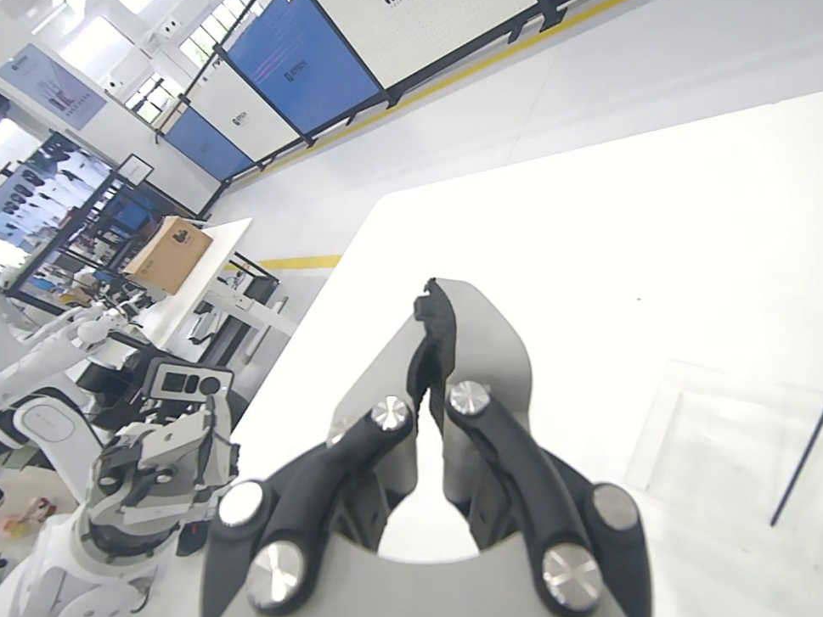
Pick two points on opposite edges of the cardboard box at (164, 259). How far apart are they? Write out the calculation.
Physical size ≈ 31.5 cm
Endpoints: (146, 285), (191, 224)
Apparent size = √((191 − 146)² + (285 − 224)²) = 76 px
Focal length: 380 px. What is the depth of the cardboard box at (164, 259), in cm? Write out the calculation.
Depth = focal length × physical size ÷ apparent size = 380 × 31.5 ÷ 76 = 157.5 cm
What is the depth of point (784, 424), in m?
0.246
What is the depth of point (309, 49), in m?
2.880
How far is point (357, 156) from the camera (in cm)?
298.5
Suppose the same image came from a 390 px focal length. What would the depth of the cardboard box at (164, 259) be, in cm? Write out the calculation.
Depth = focal length × physical size ÷ apparent size = 390 × 31.5 ÷ 76 = 161.6 cm
